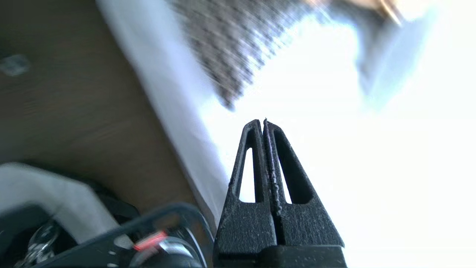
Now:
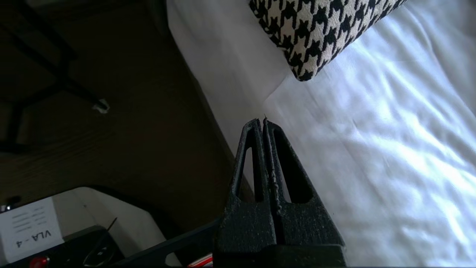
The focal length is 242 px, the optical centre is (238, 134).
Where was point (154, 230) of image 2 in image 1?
[94, 201]
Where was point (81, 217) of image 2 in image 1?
[12, 193]
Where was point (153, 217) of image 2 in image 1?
[92, 189]
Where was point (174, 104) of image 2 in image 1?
[109, 72]
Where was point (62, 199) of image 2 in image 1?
out of view
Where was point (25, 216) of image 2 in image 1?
out of view
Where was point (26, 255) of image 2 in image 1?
out of view
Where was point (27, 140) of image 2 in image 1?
out of view
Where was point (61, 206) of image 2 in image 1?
out of view
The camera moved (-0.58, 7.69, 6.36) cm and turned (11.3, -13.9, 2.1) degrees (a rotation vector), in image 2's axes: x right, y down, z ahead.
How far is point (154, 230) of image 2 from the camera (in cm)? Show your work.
Same point in image 1: (94, 201)
Lens distortion: small
With the camera's turn undone = (94, 201) rotated by (-11.3, 13.9, -2.1) degrees = (161, 250)
Disparity in y = 250 − 230 = 20 px
Pixels from centre = 250 − 134 = 116 px
Depth = (focal length × move down − pixels from centre × move ahead) / disparity = (242 × 7.69 − 116 × 6.36) / 20 = (1860.98 − 737.76) / 20 = 1123.22 / 20 = 56.2 cm
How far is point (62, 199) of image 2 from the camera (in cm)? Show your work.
Same point in image 1: out of view, so can't triangulate
Depth ≈ 55.9 cm
